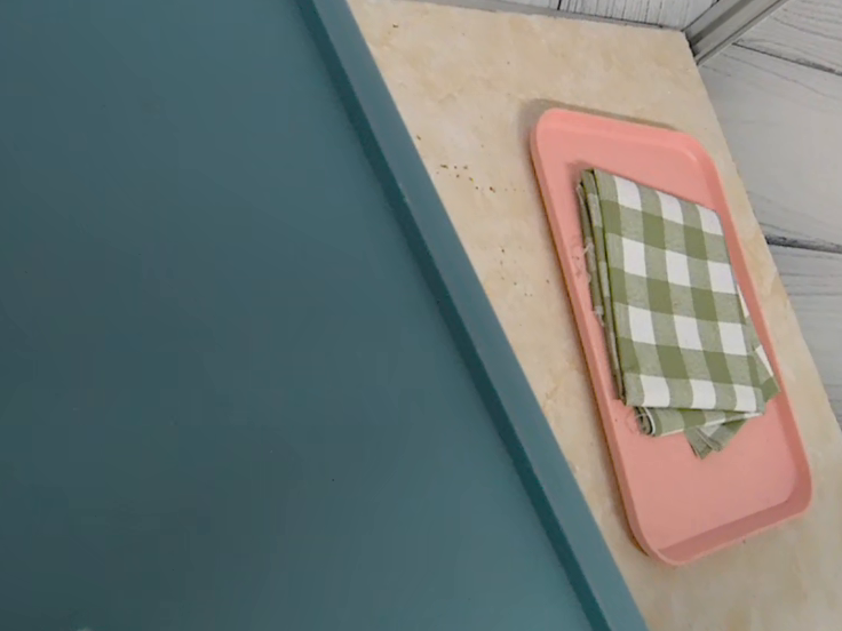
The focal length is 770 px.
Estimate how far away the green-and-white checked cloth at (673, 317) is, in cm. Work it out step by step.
Actual size ≈ 19.5 cm
Edge pixels: (625, 179), (719, 448)
Apparent size = √((719 - 625)² + (448 - 179)²) = 285 px
Distance from the camera = focal length · actual size / apparent size = 770 · 19.5 / 285 = 52.7 cm
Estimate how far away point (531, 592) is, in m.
0.148
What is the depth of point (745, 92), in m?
0.756
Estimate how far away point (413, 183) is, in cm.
16.0
